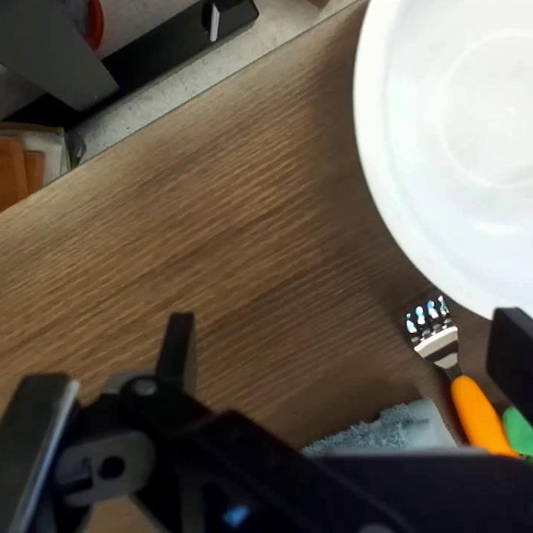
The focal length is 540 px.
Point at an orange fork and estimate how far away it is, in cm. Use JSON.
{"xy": [470, 401], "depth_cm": 31.1}
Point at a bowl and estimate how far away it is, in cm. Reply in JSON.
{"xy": [517, 111], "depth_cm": 29.0}
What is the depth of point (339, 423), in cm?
32.0
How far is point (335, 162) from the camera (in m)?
0.292
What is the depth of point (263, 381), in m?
0.311
